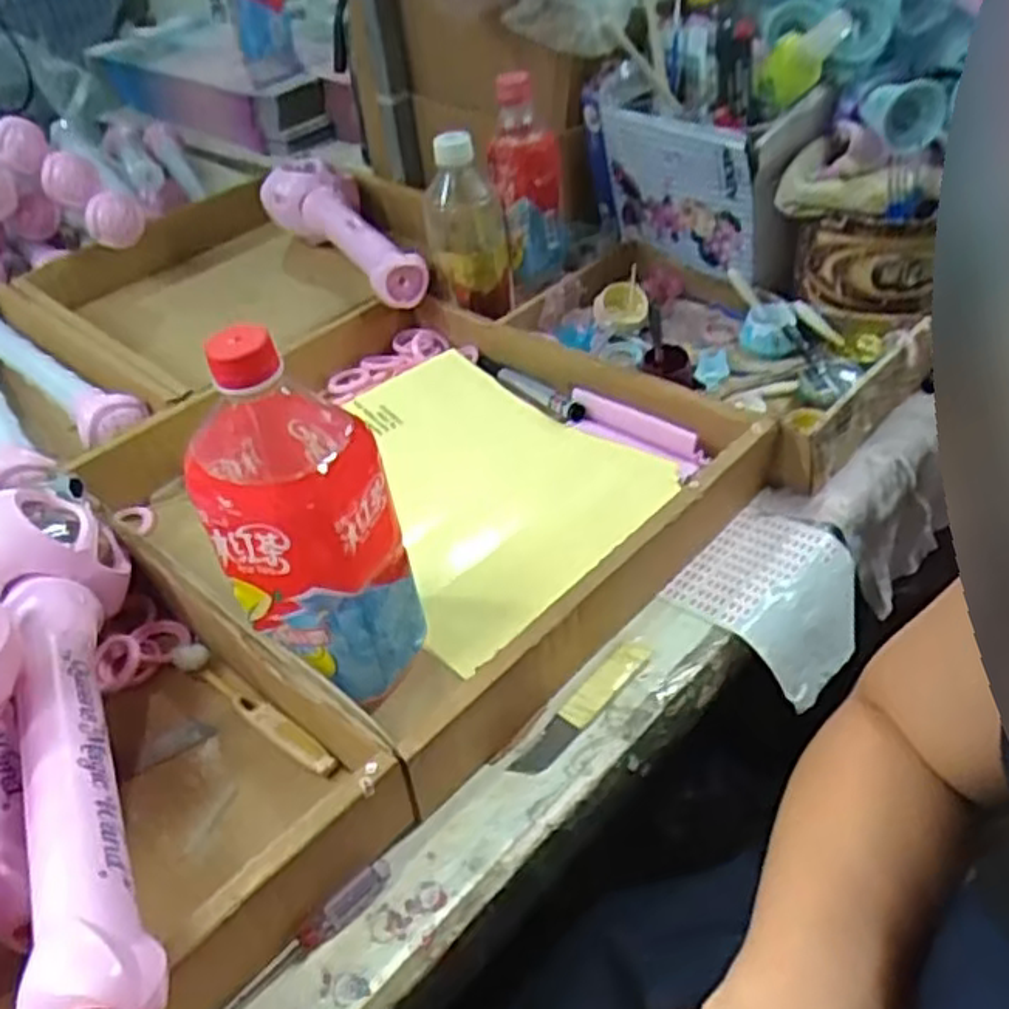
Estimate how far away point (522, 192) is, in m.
0.736
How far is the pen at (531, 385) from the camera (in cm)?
72.7
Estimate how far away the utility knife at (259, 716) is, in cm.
50.4
